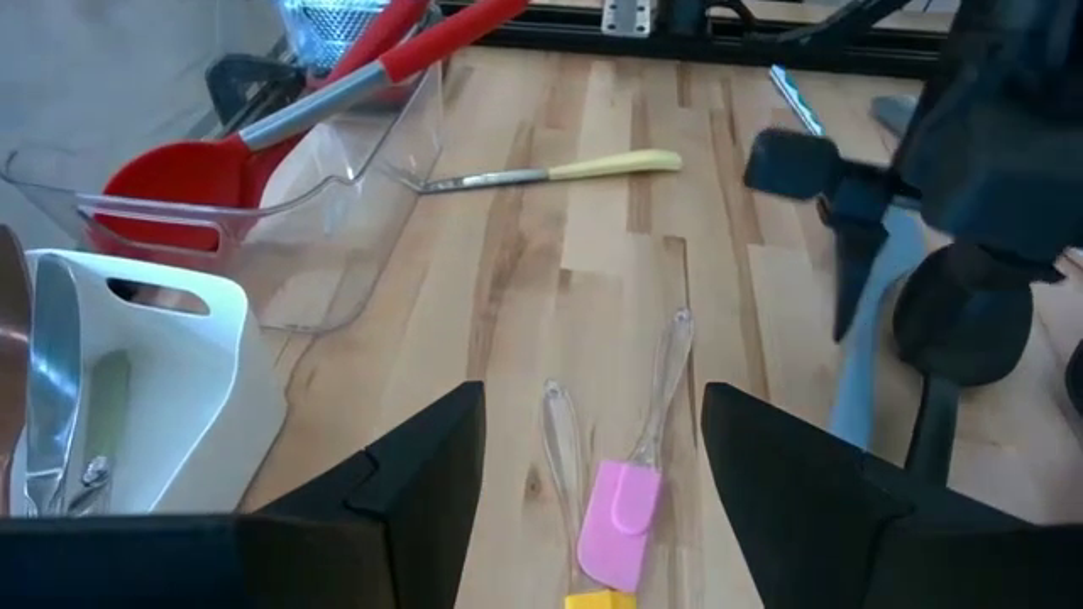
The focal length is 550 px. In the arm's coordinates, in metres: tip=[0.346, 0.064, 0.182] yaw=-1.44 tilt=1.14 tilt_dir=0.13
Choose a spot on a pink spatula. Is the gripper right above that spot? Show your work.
Pink spatula: pixel (618, 515)
Spot straight below the gripper: below the picture
Gap right in the picture ≈ 0.024 m
Gap up in the picture ≈ 0.052 m
Picture right, in the arm's axes = (cos(yaw), sin(yaw)) = (cos(-1.44), sin(-1.44)) = (0.130, -0.991)
Picture up, in the arm's axes = (-sin(yaw), cos(yaw)) = (0.991, 0.130)
Move = gap right × picture right + gap up × picture up = 0.024 × (0.130, -0.991) + 0.052 × (0.991, 0.130) = (0.055, -0.017) m
New position = tip + move = (0.346, 0.064) + (0.055, -0.017) = (0.401, 0.047) m
Length of the move = √(0.055² + (-0.017)²) = 0.058 m
Lined up (within 0.02 m)? 0.058 ≥ 0.02, so no
